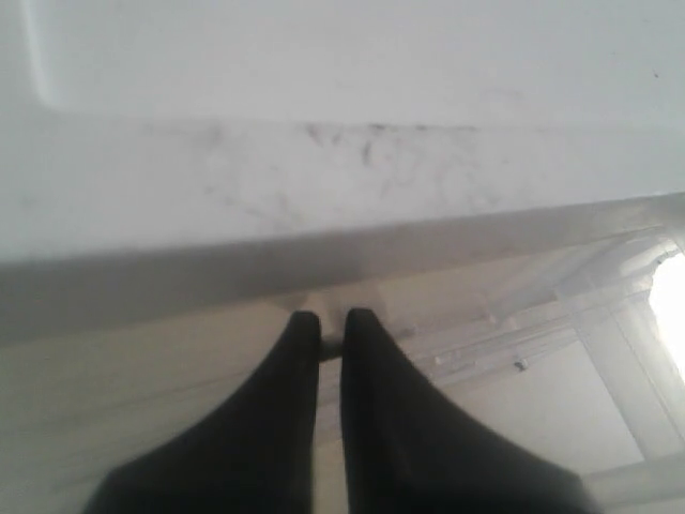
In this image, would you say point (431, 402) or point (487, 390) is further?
point (487, 390)

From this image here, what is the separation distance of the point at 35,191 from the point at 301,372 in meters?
0.05

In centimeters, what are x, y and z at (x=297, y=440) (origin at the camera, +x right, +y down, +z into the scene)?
(-0.5, 2.5, 6.5)

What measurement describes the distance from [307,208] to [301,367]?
0.107 ft

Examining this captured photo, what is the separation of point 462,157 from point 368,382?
4.0cm

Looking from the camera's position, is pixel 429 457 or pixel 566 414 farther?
pixel 566 414

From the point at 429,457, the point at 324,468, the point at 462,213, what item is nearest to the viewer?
the point at 429,457

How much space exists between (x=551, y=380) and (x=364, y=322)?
1.111ft

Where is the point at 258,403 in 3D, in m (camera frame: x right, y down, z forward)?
(-0.012, 0.024, 0.076)

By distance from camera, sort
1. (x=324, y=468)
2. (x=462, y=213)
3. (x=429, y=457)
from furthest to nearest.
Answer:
1. (x=324, y=468)
2. (x=462, y=213)
3. (x=429, y=457)

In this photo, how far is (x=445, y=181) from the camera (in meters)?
0.08

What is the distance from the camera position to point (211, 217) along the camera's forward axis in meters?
0.06

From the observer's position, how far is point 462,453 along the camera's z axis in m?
0.06

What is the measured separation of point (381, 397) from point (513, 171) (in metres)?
0.04

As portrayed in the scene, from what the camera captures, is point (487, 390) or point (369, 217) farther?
point (487, 390)

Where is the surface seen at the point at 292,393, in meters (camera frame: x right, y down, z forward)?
(-0.007, 0.024, 0.080)

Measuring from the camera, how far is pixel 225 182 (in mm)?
66

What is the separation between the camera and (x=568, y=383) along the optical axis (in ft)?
1.32

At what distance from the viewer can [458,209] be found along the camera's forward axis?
0.267 feet

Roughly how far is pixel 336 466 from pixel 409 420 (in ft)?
0.83

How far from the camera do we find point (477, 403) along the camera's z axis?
0.36 m

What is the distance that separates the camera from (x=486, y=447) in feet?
0.21

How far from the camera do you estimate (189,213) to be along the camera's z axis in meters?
0.06
